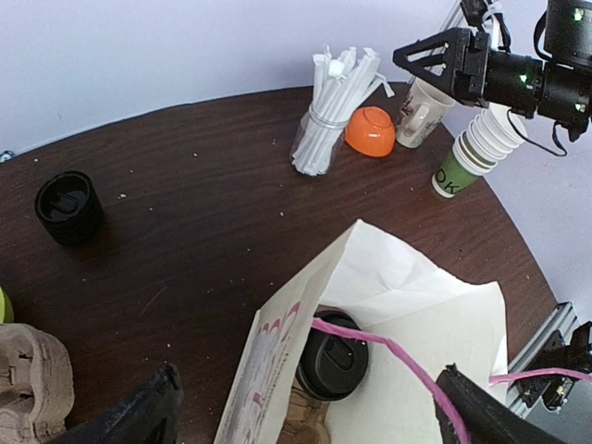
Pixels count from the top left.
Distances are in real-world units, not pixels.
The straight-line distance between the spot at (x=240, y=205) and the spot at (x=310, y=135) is 149 mm.
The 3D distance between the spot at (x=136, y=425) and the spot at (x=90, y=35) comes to 531 mm.
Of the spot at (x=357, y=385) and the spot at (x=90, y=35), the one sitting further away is the spot at (x=90, y=35).
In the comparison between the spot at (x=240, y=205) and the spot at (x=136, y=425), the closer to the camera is the spot at (x=136, y=425).
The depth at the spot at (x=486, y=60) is 218 mm.
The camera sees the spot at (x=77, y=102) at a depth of 419 mm.
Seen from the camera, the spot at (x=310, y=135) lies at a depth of 450 mm.
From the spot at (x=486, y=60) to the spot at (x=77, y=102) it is 606 mm.
